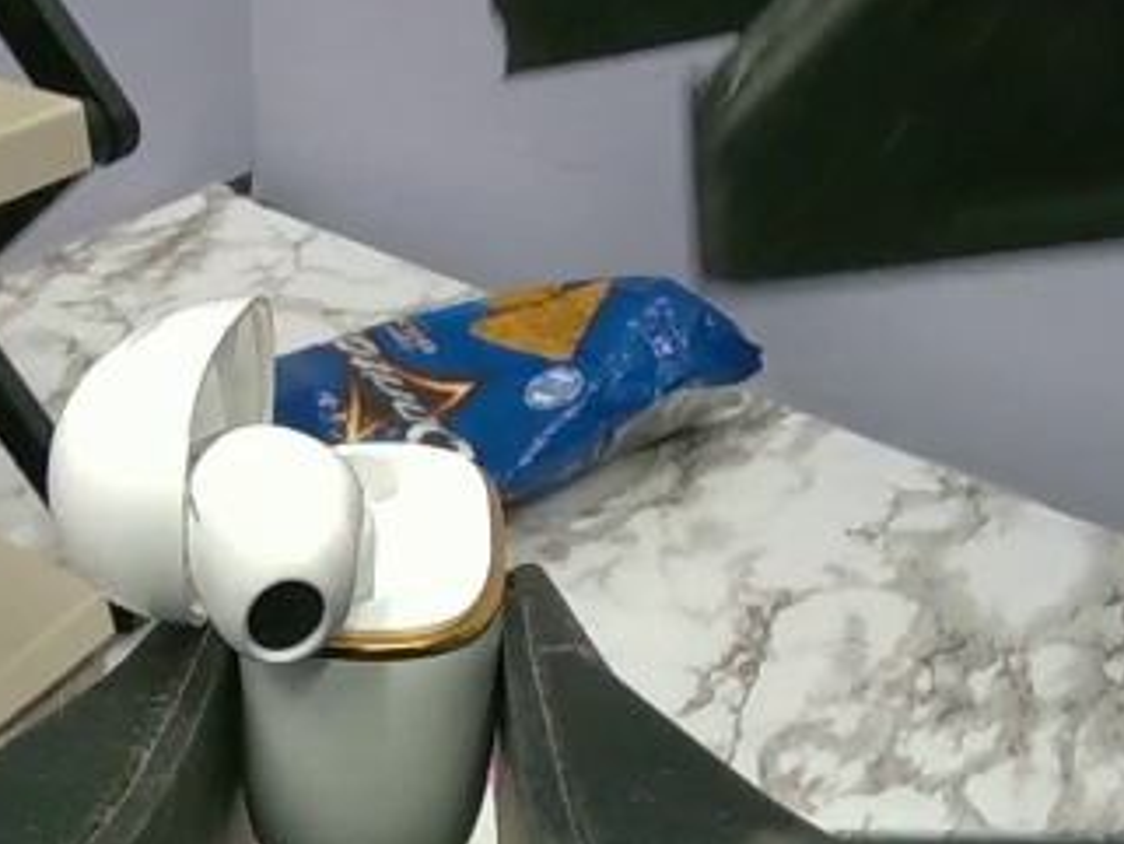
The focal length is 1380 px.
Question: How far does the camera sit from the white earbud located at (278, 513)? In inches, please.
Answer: It's 4.0 in away.

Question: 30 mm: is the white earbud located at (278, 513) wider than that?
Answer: no

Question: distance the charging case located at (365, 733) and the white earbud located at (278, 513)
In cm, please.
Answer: ~2.0 cm

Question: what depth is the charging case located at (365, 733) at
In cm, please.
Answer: Approximately 10.7 cm.

